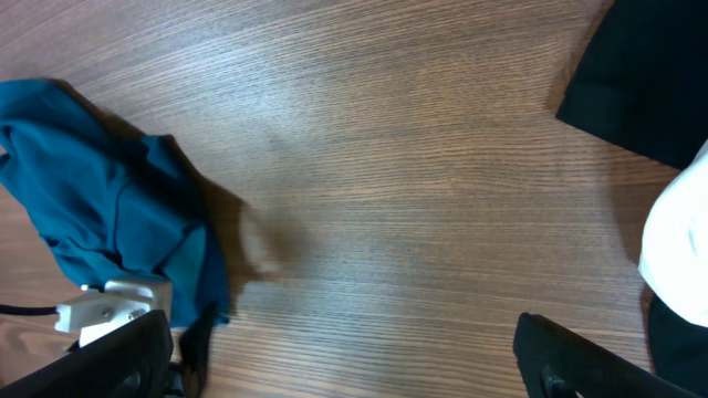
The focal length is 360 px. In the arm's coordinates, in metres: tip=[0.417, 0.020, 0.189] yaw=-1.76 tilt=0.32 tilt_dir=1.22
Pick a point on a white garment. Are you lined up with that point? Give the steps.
White garment: pixel (675, 241)
Spot straight below the gripper: (434, 152)
Error right in the picture: about 0.147 m
Error up in the picture: about -0.033 m
Picture right, in the arm's axes = (cos(yaw), sin(yaw)) = (cos(-1.76), sin(-1.76)) = (-0.188, -0.982)
Picture up, in the arm's axes = (-sin(yaw), cos(yaw)) = (0.982, -0.188)
Move = error right * picture right + error up * picture up = 0.147 * (-0.188, -0.982) + (-0.033) * (0.982, -0.188) = (-0.060, -0.138) m
New position = tip + move = (0.417, 0.020) + (-0.060, -0.138) = (0.357, -0.118) m
Length of the move = sqrt((-0.060)^2 + (-0.138)^2) = 0.150 m
Lined up (within 0.02 m)? 0.150 >= 0.02, so no
